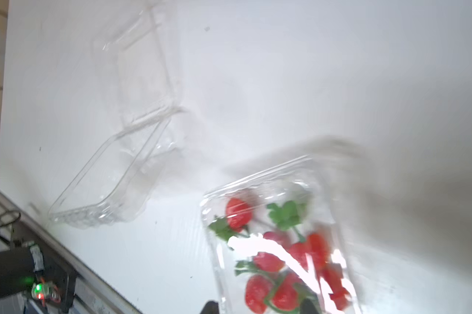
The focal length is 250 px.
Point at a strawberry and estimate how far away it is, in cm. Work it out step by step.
Pixel: (259, 286)
Edge pixels: (252, 311), (262, 276)
Apparent size = √((262 − 252)² + (311 − 276)²) = 36 px
Physical size ≈ 3.0 cm
Depth = focal length × physical size ÷ apparent size = 250 × 3.0 ÷ 36 = 20.8 cm
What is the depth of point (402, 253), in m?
0.151
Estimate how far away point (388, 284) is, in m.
0.155
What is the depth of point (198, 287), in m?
0.230
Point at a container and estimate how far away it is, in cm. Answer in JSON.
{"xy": [278, 254], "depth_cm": 19.0}
